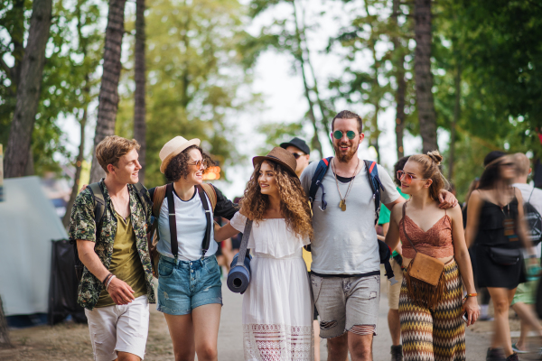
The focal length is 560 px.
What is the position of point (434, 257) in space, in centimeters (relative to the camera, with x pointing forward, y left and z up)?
(430, -127, -60)

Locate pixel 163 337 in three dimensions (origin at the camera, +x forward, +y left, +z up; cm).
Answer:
(780, 151, -221)

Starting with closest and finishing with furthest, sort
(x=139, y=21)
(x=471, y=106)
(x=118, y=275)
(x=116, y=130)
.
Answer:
(x=118, y=275), (x=139, y=21), (x=471, y=106), (x=116, y=130)

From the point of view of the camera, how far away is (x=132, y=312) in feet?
12.9

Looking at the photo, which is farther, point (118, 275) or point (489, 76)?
point (489, 76)

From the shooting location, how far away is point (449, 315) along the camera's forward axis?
13.8ft

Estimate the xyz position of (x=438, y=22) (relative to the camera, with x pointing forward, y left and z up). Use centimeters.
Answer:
(1644, -495, 468)

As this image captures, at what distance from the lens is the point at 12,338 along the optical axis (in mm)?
7402

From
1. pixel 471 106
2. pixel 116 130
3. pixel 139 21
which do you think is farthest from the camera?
pixel 116 130

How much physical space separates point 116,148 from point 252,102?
28034 millimetres

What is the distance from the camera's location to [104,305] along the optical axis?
3879 mm

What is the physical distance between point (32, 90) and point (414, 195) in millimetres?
7365

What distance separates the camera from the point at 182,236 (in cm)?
427

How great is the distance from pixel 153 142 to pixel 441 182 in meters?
24.1

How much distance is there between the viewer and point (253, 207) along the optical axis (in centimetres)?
421

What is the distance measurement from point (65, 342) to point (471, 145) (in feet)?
90.2

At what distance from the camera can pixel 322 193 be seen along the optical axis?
439 cm

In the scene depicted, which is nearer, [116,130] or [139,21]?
[139,21]

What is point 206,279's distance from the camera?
13.9 ft

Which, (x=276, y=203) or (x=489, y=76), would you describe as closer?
(x=276, y=203)

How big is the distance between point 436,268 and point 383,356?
2687 millimetres

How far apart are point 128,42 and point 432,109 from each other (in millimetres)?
17423

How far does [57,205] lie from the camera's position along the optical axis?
3397cm
